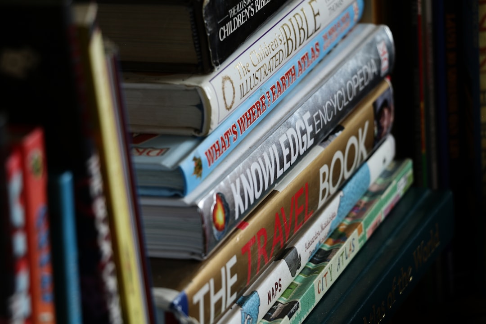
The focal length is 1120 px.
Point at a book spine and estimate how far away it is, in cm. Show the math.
Location: (296, 127)
Edge pixels: (205, 244), (389, 34)
Span in pixels = √((389 − 205)² + (244 − 34)²) = 279 px
Actual span ≈ 16.0 cm
Depth = focal length × actual span ÷ span in pixels = 1120 × 16.0 ÷ 279 = 64.2 cm
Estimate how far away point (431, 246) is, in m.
0.770
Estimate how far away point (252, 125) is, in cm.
61.1
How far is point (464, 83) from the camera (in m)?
0.840
